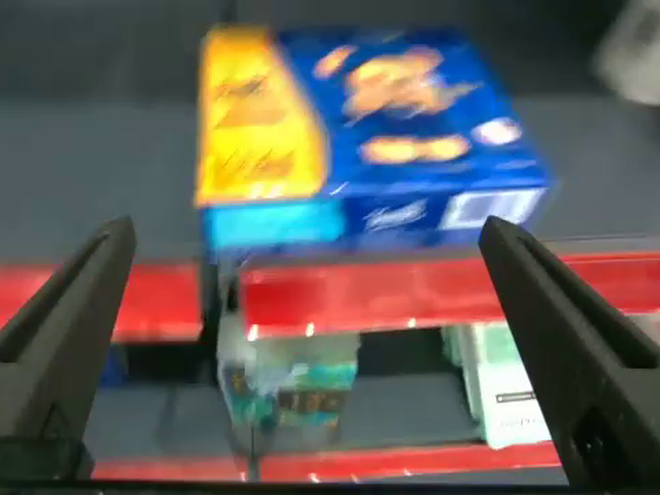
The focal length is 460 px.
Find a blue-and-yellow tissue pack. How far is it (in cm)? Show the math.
Location: (362, 131)
Edges: (198, 145), (519, 122)
Apparent size = √((519 - 198)² + (145 - 122)²) = 322 px
Actual size ≈ 15.4 cm
Depth = focal length × actual size / apparent size = 460 × 15.4 / 322 = 22.0 cm
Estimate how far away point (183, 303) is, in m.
0.232
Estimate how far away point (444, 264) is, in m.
0.233
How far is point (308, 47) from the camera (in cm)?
25.5
